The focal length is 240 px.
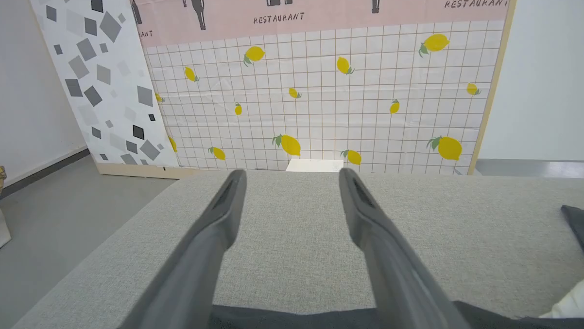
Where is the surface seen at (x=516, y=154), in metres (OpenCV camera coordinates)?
(0.977, -0.045, 1.034)

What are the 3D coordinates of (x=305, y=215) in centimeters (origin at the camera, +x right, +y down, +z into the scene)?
(1.9, 7.3, 34.9)

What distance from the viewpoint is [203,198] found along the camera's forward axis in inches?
16.61

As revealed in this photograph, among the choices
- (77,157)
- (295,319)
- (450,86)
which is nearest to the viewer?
(295,319)

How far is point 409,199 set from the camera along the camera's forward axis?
36.6cm

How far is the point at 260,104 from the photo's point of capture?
95.1 centimetres

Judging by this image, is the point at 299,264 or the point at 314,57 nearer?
the point at 299,264

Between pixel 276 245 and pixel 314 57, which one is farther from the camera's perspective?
pixel 314 57

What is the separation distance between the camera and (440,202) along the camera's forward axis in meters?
0.354

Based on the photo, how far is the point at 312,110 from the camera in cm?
92.2

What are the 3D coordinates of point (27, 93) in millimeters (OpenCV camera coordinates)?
(-1548, -413, 1258)

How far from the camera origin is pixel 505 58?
0.872 meters

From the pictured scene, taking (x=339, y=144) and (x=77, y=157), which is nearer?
(x=339, y=144)

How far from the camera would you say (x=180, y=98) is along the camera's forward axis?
1.006m

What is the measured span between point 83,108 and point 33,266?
751 millimetres

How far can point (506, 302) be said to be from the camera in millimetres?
215

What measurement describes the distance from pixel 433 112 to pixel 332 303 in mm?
827

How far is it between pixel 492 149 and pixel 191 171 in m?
1.399

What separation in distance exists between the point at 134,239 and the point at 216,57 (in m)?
0.757

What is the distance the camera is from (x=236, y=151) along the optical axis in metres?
1.080

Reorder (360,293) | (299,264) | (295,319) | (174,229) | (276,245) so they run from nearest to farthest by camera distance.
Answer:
(295,319)
(360,293)
(299,264)
(276,245)
(174,229)

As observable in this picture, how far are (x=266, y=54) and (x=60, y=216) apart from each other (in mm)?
1202

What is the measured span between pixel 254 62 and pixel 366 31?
15.68 inches
